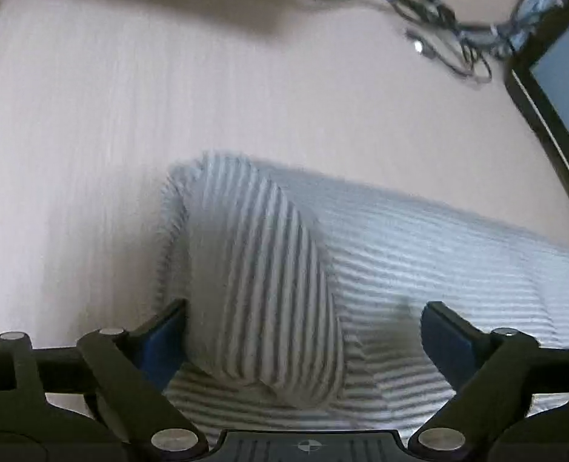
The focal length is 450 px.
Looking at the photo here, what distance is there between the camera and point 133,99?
0.229m

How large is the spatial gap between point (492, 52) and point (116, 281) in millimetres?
544

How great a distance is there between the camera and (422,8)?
16.81 inches

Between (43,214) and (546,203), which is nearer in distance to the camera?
(43,214)

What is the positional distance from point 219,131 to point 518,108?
393mm

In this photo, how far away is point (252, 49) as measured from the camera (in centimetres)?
29.8

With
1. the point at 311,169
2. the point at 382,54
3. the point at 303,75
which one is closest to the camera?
the point at 311,169

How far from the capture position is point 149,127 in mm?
224

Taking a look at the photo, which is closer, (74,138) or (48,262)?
(48,262)

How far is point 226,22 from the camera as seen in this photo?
0.988ft

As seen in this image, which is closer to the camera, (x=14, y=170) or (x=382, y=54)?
(x=14, y=170)

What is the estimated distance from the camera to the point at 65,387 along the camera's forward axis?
0.086m

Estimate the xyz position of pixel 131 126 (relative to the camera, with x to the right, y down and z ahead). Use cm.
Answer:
(-7.9, -5.3, 21.9)

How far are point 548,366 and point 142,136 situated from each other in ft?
0.666

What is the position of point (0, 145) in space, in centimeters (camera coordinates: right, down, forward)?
(-13.3, -3.7, 17.9)

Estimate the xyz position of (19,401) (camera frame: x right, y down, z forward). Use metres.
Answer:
(-0.046, 0.030, 0.065)

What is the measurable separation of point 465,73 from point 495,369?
42.9 centimetres

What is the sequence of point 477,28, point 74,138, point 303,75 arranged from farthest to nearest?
point 477,28, point 303,75, point 74,138

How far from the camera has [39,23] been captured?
22.5cm

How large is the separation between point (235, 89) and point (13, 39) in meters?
0.142

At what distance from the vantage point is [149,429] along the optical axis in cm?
6.6

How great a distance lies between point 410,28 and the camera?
1.423ft

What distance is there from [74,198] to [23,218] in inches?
1.00
